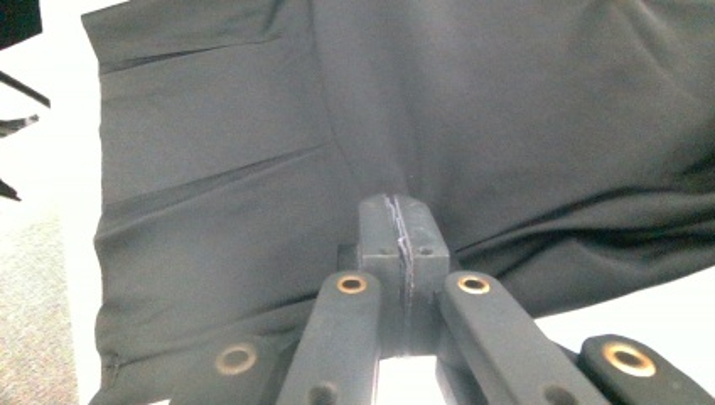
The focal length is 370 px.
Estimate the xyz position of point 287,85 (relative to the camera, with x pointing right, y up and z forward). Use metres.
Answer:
(-0.036, 0.060, 0.188)

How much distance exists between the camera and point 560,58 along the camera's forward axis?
0.552ft

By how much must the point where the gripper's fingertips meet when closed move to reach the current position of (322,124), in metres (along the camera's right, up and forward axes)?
(-0.026, 0.045, 0.068)

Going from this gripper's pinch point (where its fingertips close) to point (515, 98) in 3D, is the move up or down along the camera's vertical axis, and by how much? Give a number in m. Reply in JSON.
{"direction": "up", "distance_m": 0.054}

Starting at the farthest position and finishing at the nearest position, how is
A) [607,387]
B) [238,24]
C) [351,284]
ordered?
1. [238,24]
2. [351,284]
3. [607,387]

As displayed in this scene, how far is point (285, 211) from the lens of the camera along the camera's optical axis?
168 millimetres

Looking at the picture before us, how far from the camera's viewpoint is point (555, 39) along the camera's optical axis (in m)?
0.171

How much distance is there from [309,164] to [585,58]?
0.137m

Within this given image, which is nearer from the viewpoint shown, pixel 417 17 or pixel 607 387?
pixel 607 387

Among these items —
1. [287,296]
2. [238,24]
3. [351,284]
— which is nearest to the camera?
[351,284]

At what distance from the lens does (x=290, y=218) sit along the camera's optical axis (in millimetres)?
167

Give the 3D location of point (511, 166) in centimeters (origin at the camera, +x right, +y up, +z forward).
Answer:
(6.7, 1.5, 15.8)

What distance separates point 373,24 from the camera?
0.601 feet

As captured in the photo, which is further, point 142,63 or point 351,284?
point 142,63

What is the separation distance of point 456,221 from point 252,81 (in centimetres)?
12.6

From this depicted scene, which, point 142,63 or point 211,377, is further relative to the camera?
point 142,63

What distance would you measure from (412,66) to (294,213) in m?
0.090

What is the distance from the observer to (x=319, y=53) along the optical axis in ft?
0.615

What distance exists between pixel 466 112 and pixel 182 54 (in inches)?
6.04

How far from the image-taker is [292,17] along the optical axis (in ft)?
0.637

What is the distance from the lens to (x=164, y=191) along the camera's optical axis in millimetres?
180

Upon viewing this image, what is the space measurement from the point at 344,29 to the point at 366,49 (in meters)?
0.016

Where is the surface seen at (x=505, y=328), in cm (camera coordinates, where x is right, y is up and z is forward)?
(2.4, -2.0, 5.9)

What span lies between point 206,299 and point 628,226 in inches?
6.80

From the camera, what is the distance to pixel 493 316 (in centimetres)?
6.1

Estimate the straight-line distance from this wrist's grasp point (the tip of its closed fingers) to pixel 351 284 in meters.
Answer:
0.043

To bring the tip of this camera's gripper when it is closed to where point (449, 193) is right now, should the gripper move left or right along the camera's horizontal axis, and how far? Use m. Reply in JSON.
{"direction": "right", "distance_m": 0.032}
